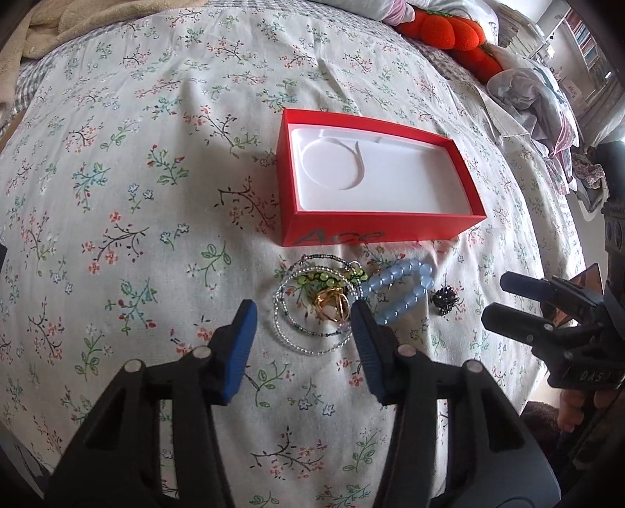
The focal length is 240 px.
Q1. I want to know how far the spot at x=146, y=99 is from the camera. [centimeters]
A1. Roughly 18.9 cm

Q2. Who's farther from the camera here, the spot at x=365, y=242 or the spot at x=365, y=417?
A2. The spot at x=365, y=242

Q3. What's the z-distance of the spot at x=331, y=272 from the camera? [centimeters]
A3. Roughly 16.8 cm

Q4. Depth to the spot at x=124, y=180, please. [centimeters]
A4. Roughly 15.8 cm

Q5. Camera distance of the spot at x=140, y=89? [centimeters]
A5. Roughly 19.5 cm

